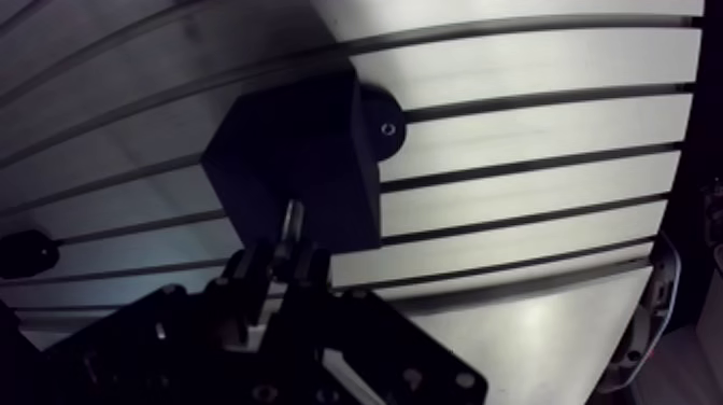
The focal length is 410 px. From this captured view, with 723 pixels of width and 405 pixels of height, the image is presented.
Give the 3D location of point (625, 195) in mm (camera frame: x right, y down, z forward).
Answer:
(213, -14, 277)

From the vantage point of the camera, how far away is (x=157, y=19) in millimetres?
207

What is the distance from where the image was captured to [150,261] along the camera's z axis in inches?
13.34

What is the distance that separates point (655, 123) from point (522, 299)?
7.44 inches

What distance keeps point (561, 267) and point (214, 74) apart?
315 mm

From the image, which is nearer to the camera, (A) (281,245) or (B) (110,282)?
(A) (281,245)

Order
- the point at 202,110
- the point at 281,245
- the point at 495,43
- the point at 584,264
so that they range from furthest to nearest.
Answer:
the point at 584,264
the point at 202,110
the point at 495,43
the point at 281,245

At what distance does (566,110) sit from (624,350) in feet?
1.12

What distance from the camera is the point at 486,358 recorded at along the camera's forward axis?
401 mm

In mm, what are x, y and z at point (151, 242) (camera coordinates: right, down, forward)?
(-178, 25, 325)

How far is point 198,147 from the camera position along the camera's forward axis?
262mm

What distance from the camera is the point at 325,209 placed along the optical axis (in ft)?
0.67

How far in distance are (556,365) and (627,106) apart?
0.32 metres

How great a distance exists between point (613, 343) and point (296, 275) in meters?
0.43

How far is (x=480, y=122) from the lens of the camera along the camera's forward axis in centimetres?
24.7

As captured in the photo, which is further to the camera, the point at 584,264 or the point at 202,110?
the point at 584,264

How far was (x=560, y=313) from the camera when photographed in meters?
0.35

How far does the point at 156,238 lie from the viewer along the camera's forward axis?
1.052ft

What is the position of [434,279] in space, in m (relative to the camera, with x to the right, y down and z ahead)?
(0.065, 0.056, 0.344)

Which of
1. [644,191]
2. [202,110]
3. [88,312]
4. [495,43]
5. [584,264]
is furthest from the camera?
[88,312]

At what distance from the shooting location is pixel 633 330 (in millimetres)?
381

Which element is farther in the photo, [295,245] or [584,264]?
[584,264]

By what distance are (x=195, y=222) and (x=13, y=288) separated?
0.35 metres
